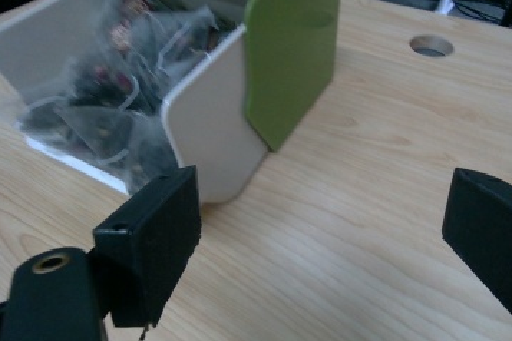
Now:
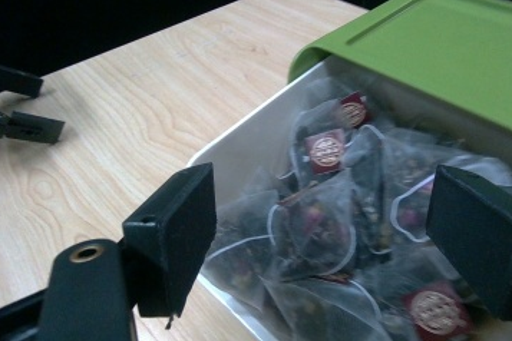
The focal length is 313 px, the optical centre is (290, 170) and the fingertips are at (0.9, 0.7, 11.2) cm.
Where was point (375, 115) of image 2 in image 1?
[157, 8]
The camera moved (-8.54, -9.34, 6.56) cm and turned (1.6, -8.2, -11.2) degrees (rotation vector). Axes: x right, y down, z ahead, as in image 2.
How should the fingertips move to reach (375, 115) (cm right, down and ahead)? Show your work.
In image 1: (157, 8)
Lens distortion: small
With the camera's turn undone = (157, 8) rotated by (-1.6, 8.2, 11.2) degrees = (239, 8)
Shift in x = 239 - 375 = -136 px
Pixels from centre = 239 - 290 = -51 px
Depth = (focal length × move right - pixels from centre × move ahead) / shift = (313 × (-8.54) - (-51) × 6.56) / (-136) = (-2673.02 - (-334.56)) / (-136) = -2338.46 / (-136) = 17.2 cm
Right of the camera = (x - centre x) × depth / focal length = (375 - 290) × 17.2 / 313 = 4.7 cm
Down from the camera = (y - centre y) × depth / focal length = (115 - 170) × 17.2 / 313 = -3.0 cm
From the fingertips = (right, down, depth) - fingertips = (4.7, -3.0, 17.2) - (0.9, 0.7, 11.2) = (3.8, -3.7, 6.0) cm
If I closed now, would that point be between the fingertips? no
